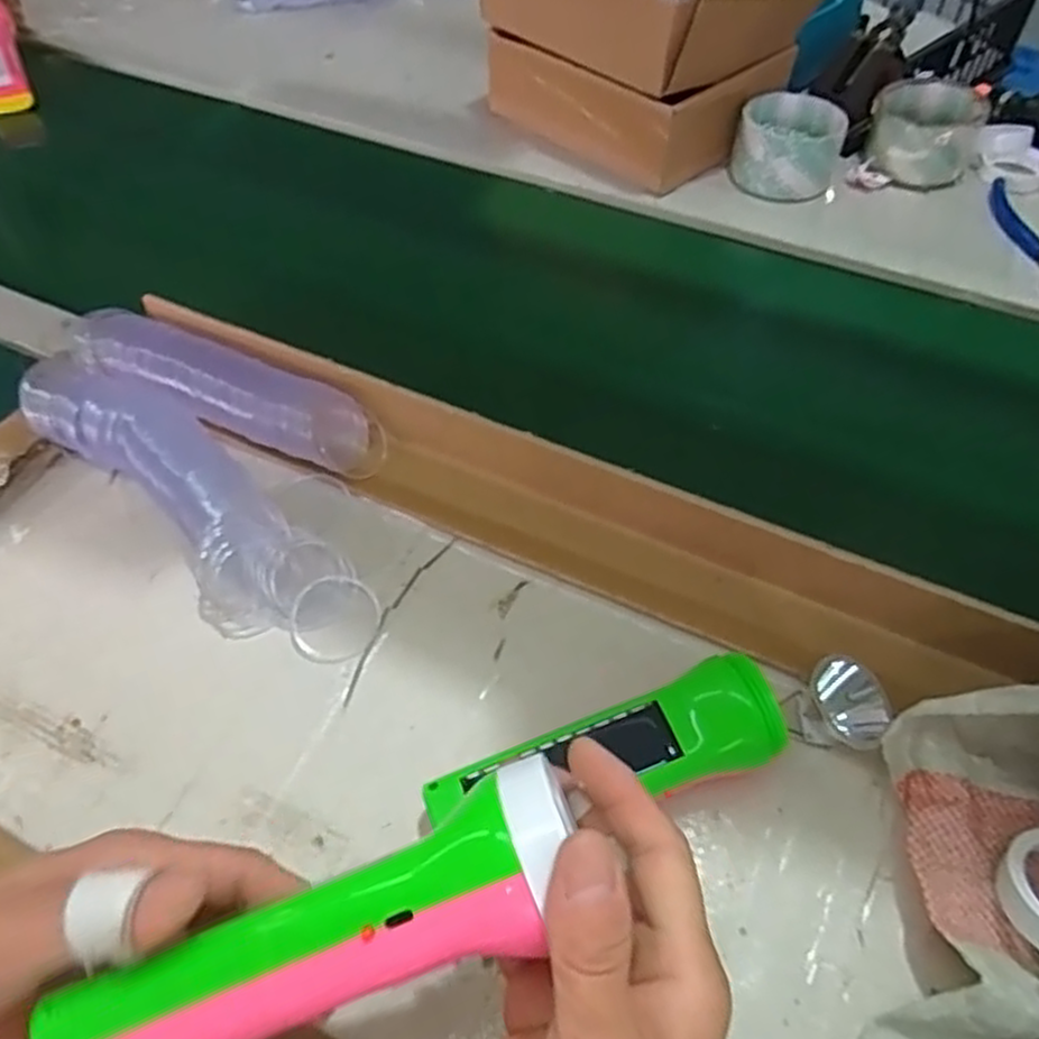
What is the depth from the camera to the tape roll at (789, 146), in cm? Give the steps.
Edges: (732, 143), (843, 143)
True span parallel to the image plane ≈ 9.2 cm
Apparent span = 843 - 732 = 111 px
Focal length ≈ 820 px
Depth = focal length * true span / apparent span = 820 * 9.2 / 111 = 68.0 cm
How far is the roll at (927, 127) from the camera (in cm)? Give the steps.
Edges: (871, 113), (988, 113)
True span parallel to the image plane ≈ 9.8 cm
Apparent span = 988 - 871 = 117 px
Depth = focal length * true span / apparent span = 820 * 9.8 / 117 = 68.7 cm
